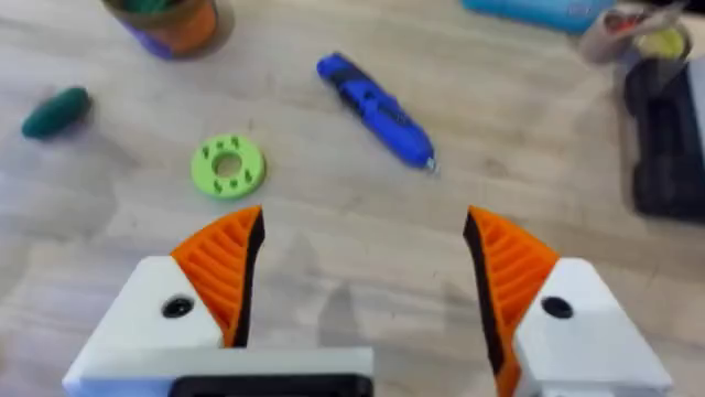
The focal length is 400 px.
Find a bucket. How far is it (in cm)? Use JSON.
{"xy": [166, 22], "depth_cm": 50.3}
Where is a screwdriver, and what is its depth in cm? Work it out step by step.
Pixel: (375, 110)
Edge pixels: (327, 56), (433, 168)
Span in pixels = √((433 - 327)² + (168 - 56)²) = 154 px
Actual span ≈ 21.3 cm
Distance from the camera = focal length · actual span / span in pixels = 400 · 21.3 / 154 = 55.3 cm
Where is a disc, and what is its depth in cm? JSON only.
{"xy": [229, 165], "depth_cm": 52.8}
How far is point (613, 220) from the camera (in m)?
0.537
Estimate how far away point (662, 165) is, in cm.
51.1
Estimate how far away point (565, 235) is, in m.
0.526
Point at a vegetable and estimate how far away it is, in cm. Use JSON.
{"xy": [55, 113], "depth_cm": 51.4}
